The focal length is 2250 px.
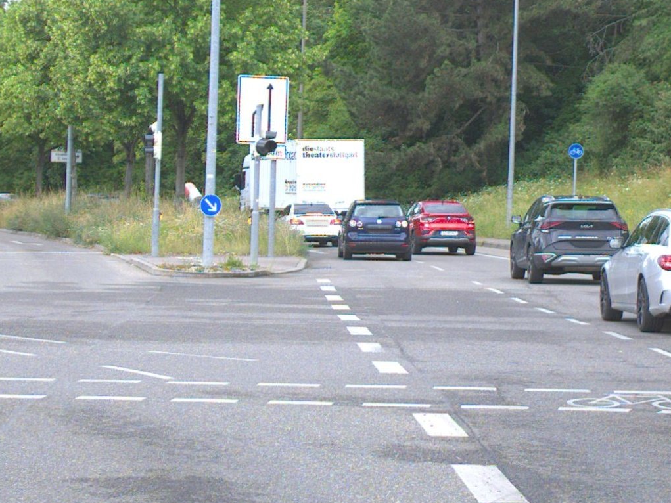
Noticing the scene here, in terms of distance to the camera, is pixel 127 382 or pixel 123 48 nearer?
pixel 127 382

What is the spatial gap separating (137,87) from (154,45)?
58.1 inches

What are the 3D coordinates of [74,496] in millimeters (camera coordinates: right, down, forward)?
(-1288, 1198, 11106)

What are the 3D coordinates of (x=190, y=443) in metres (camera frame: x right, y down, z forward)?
(-0.86, 1.14, 13.39)

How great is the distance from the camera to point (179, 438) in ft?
45.1

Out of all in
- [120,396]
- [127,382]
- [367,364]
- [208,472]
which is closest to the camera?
[208,472]

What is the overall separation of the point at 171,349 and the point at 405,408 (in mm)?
6667

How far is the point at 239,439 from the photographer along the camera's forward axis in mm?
13827

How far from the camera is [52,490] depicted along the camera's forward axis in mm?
11308

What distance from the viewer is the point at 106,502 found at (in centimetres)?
1086

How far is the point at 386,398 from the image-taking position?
55.4ft

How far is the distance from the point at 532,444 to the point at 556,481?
1752mm

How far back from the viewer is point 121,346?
73.8ft

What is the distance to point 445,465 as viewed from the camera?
497 inches

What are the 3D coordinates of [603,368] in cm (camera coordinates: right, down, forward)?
(245, 106, 2065)

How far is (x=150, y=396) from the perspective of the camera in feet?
54.9

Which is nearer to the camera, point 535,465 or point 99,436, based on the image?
point 535,465

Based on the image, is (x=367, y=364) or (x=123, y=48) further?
(x=123, y=48)

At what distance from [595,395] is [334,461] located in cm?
530

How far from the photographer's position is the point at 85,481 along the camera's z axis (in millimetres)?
11655

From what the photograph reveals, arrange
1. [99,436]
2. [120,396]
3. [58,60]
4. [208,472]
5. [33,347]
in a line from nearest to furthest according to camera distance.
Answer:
[208,472] < [99,436] < [120,396] < [33,347] < [58,60]

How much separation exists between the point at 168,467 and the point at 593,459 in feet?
8.07

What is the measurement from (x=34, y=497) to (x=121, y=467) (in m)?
1.15
